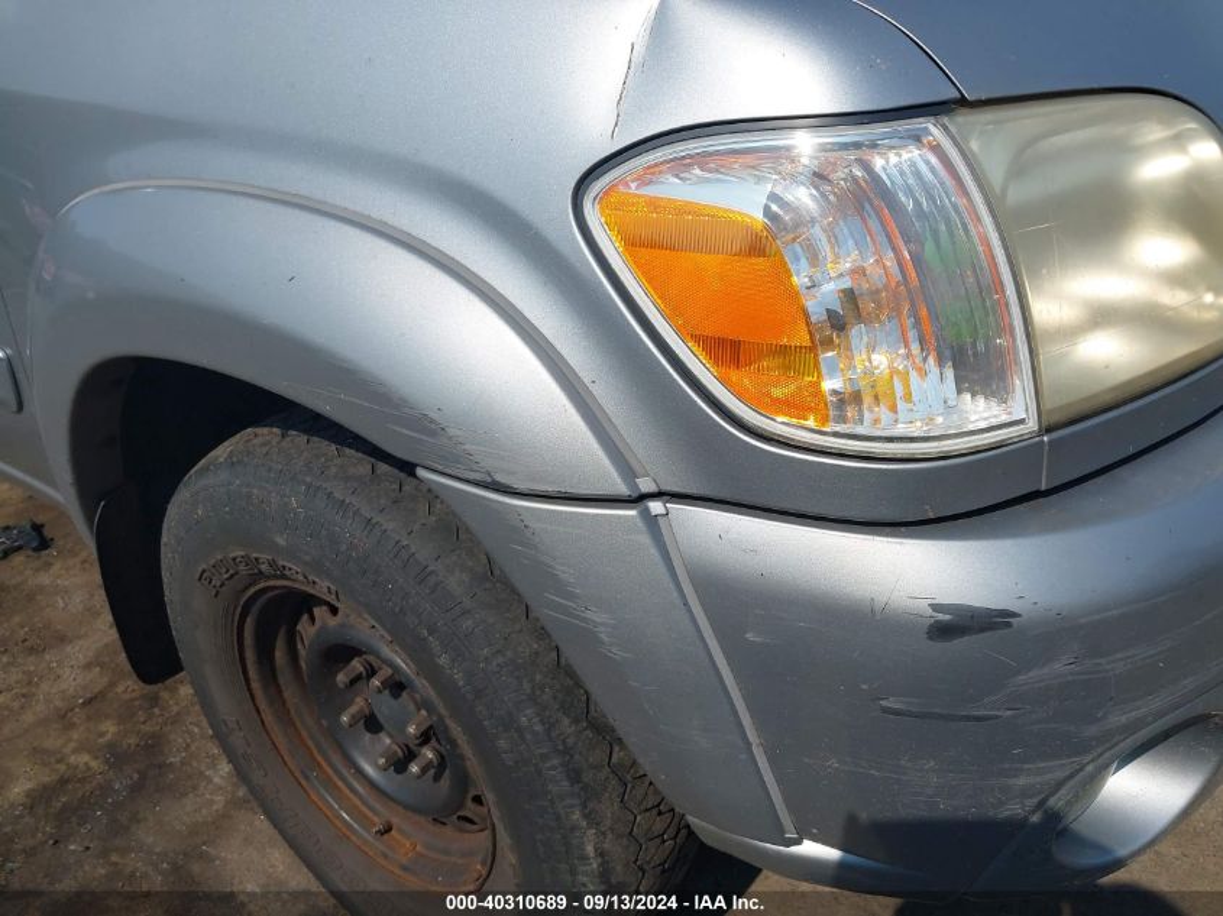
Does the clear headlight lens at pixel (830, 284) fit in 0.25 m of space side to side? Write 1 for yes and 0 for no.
0
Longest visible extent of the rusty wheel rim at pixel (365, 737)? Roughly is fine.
0.4 m.
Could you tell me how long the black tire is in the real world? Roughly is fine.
0.7 m.
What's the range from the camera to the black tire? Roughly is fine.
1.8 m.
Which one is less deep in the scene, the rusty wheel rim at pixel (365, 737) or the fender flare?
The fender flare.
